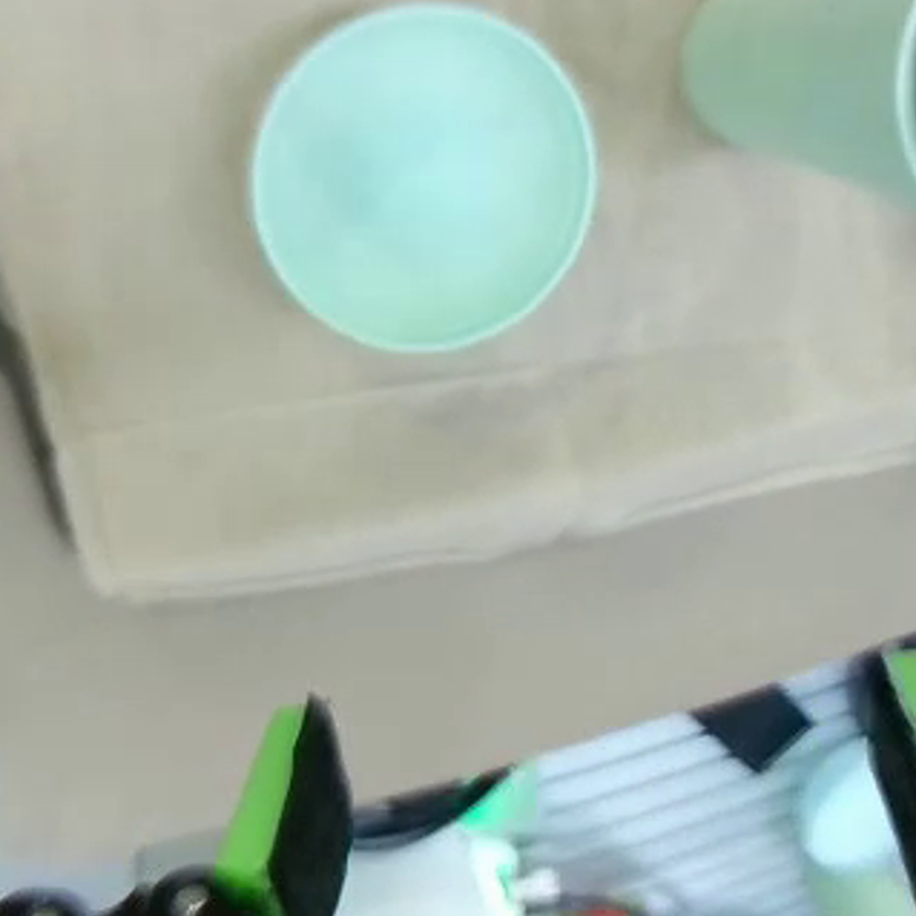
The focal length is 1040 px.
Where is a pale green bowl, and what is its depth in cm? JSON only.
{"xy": [426, 179], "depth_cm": 37.1}
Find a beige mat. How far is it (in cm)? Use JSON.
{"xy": [455, 403], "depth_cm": 42.6}
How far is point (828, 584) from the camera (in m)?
0.550
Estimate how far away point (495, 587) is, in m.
0.472
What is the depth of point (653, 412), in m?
0.463
